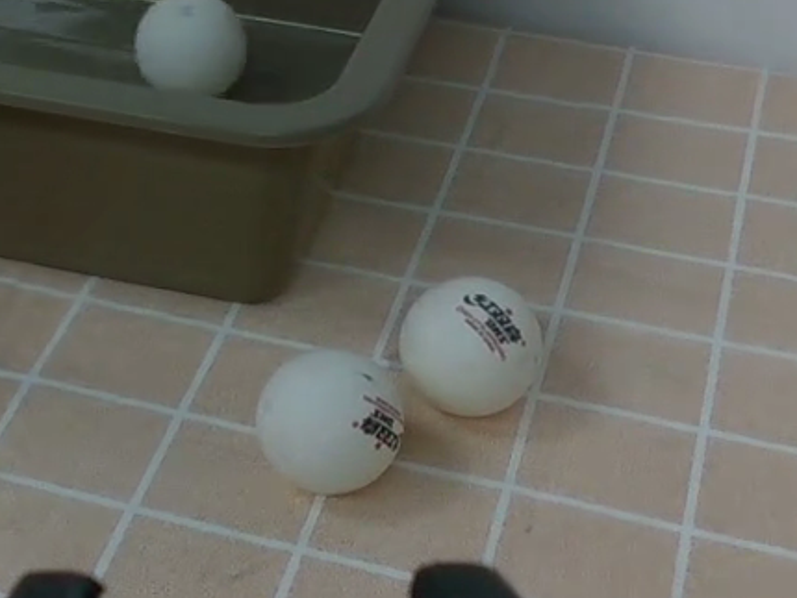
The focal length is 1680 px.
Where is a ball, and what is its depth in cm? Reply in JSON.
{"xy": [468, 339], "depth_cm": 46.6}
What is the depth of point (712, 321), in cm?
51.8
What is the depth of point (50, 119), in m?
0.482
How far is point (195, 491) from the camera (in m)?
0.467
